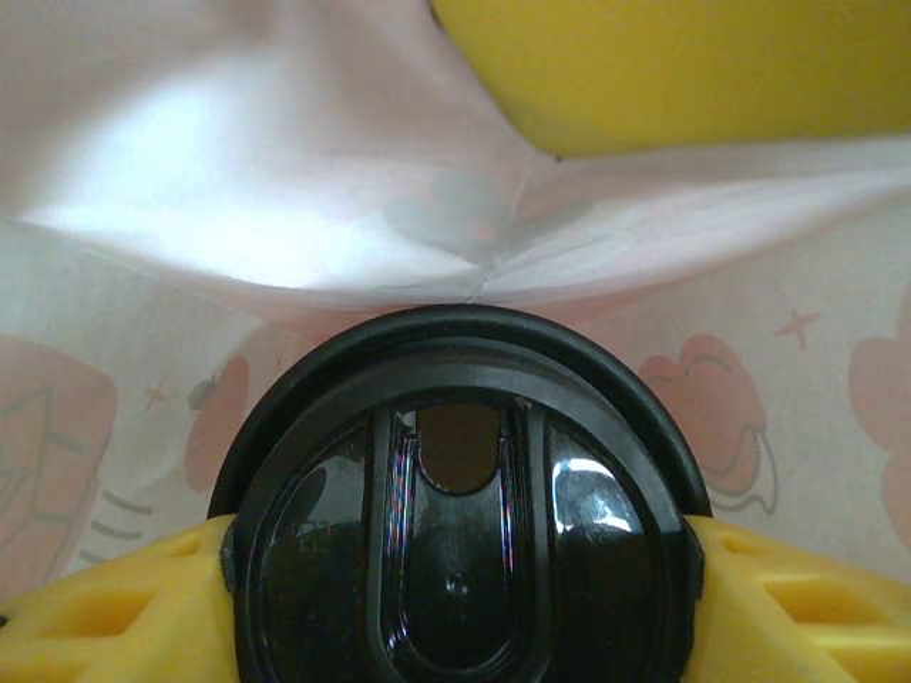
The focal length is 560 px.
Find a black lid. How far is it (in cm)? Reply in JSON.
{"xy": [460, 490], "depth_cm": 8.6}
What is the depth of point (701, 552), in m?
0.079
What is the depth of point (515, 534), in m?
0.084
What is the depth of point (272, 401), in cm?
9.5
